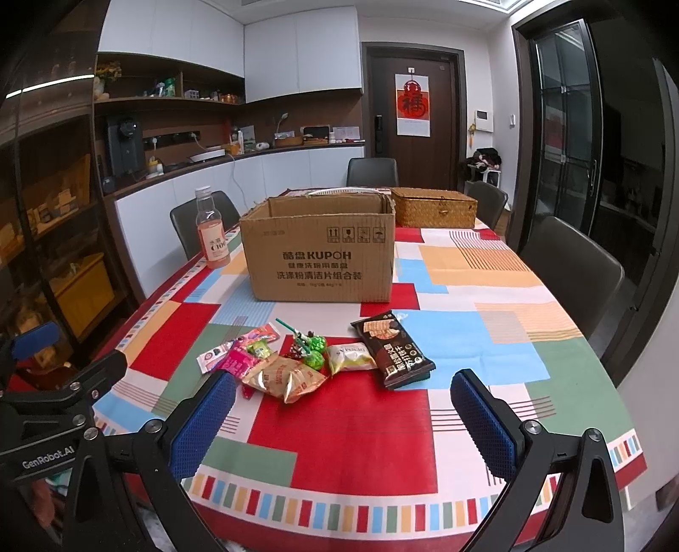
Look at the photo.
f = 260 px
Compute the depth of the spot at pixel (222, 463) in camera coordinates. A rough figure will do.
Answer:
about 20 centimeters
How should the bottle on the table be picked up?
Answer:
Grip it gently around the body and keep it upright as you lift it.
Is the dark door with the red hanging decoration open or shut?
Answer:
The door is shut.
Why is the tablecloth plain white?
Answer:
It isn't; it's a multicolored patchwork pattern.
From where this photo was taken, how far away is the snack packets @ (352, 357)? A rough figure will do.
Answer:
about 29 centimeters
